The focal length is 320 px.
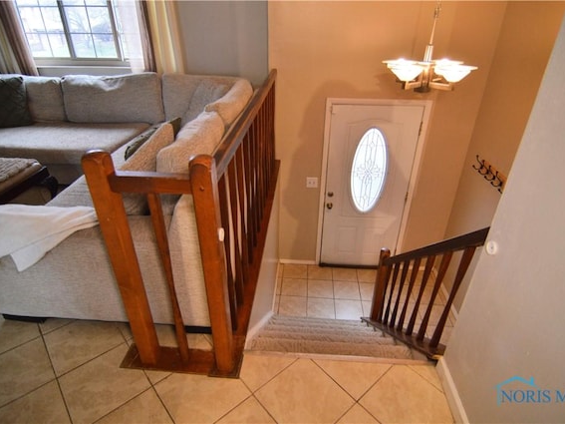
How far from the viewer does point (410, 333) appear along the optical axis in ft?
7.09

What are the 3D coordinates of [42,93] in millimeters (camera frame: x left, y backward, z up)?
(2633, -3514, 1301)

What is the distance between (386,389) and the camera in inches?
59.1

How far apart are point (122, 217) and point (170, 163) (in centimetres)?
29

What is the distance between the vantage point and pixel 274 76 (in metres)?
2.77

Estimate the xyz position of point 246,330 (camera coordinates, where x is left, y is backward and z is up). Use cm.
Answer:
(19, -170, -63)

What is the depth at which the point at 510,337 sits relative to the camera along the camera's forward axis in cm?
106

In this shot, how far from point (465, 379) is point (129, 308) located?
145 cm

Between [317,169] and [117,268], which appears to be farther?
[317,169]

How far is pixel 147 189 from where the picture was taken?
1.07 metres

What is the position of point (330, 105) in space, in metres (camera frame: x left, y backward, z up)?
(-0.47, -3.12, 1.04)

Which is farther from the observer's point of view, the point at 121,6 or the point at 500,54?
the point at 121,6

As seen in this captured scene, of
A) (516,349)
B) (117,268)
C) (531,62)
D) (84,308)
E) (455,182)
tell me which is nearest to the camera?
(516,349)

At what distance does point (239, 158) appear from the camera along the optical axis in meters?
1.60

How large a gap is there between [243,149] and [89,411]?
138 cm

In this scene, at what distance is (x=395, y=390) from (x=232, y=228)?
3.55 feet

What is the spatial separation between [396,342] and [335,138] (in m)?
2.00

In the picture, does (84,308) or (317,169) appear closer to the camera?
(84,308)

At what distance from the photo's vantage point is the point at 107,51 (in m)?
3.92

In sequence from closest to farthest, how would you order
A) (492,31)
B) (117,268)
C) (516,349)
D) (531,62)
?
(516,349) < (117,268) < (531,62) < (492,31)

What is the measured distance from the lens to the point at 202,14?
340cm

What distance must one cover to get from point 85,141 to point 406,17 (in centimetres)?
315

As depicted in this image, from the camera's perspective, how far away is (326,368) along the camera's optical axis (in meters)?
1.58
